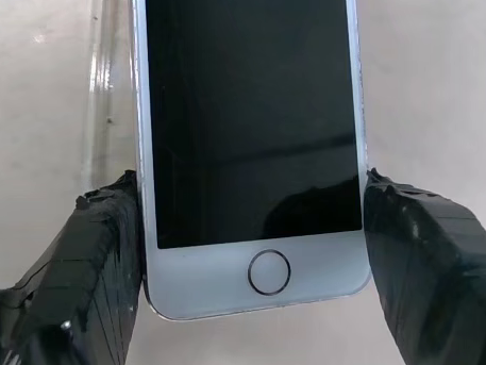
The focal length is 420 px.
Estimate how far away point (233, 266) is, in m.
0.094
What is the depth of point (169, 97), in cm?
9.2
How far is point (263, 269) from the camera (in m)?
0.095
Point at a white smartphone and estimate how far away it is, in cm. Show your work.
Location: (245, 77)
Opposite edges: (138, 114), (361, 106)
Apparent size = √((361 − 138)² + (114 − 106)²) = 223 px
True size ≈ 5.3 cm
Depth = focal length × true size ÷ apparent size = 420 × 5.3 ÷ 223 = 10.0 cm
